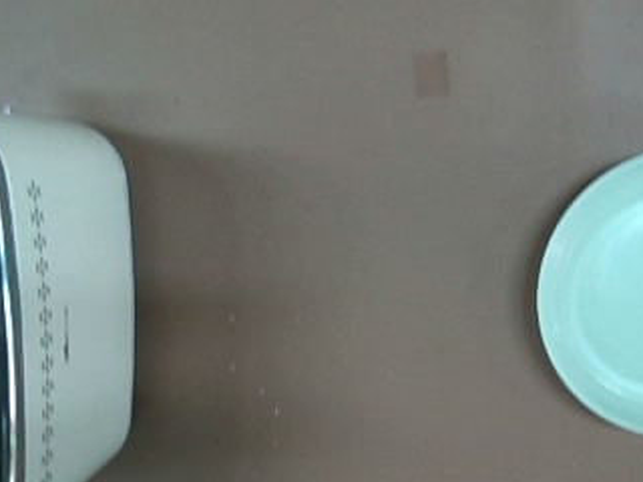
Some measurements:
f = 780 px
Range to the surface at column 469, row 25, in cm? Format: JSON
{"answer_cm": 53.4}

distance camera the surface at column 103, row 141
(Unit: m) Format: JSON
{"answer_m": 0.548}

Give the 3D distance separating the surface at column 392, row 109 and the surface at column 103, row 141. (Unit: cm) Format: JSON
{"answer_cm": 19.7}

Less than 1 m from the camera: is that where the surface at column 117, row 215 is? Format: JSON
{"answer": true}

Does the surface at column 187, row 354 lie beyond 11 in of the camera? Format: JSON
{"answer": true}

